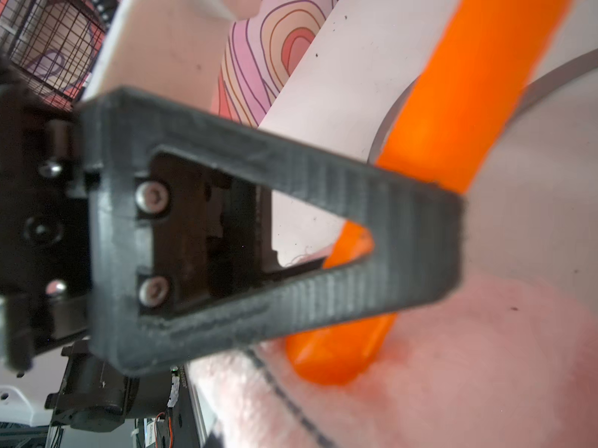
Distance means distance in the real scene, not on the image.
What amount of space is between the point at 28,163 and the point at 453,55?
0.312 ft

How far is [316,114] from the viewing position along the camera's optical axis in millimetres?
413

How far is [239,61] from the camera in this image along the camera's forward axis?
51.7cm

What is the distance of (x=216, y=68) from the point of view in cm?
10.1

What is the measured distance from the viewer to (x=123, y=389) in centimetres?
27.0

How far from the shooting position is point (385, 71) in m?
0.35

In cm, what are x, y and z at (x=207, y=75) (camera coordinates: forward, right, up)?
(9.9, -3.8, 5.7)

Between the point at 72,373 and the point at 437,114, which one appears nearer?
the point at 437,114

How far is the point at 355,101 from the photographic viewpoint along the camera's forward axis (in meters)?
0.37

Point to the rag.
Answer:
(501, 369)

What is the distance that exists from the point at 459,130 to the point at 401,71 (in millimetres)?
341

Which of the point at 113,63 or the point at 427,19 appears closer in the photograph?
the point at 113,63

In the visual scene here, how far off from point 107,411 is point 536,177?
17.80 inches

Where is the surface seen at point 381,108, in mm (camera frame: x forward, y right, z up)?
(331, 101, 136)

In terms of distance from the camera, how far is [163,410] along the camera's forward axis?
0.33m

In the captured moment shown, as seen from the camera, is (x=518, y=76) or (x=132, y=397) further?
(x=132, y=397)

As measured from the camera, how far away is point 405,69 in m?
0.33

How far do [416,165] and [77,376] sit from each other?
1.212 ft
